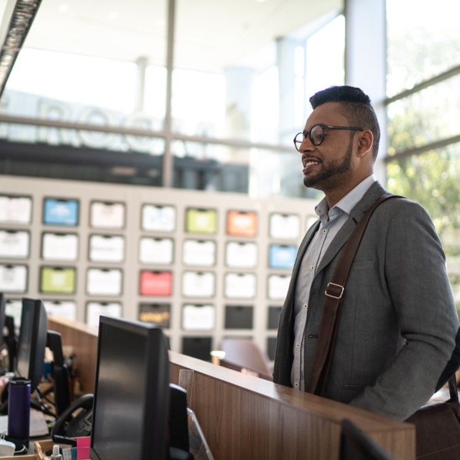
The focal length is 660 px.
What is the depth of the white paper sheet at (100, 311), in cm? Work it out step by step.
Opposite edges: (85, 314), (122, 314)
True size ≈ 35.6 cm
Size in the image = 122 − 85 = 37 px
Distance from the camera = focal length × true size ÷ size in the image = 660 × 35.6 ÷ 37 = 635.0 cm
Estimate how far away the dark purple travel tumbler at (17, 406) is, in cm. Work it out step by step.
Opposite edges: (19, 378), (17, 440)
True size ≈ 22.3 cm
Size in the image = √((19 − 17)² + (440 − 378)²) = 62 px
Distance from the camera = focal length × true size ÷ size in the image = 660 × 22.3 ÷ 62 = 237.4 cm
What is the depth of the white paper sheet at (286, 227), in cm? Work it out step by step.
Opposite edges: (269, 226), (300, 226)
True size ≈ 33.3 cm
Size in the image = 300 − 269 = 31 px
Distance from the camera = focal length × true size ÷ size in the image = 660 × 33.3 ÷ 31 = 709.0 cm
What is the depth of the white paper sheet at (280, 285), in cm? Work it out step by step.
Opposite edges: (278, 274), (278, 300)
True size ≈ 26.8 cm
Size in the image = 300 − 274 = 26 px
Distance from the camera = focal length × true size ÷ size in the image = 660 × 26.8 ÷ 26 = 680.3 cm
